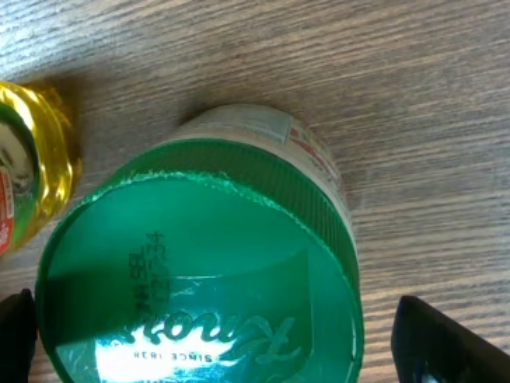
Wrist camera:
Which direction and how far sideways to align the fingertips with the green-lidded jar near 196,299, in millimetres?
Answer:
Left 3 mm
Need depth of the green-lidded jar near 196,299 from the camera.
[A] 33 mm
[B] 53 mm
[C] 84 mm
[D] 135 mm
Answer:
[C]
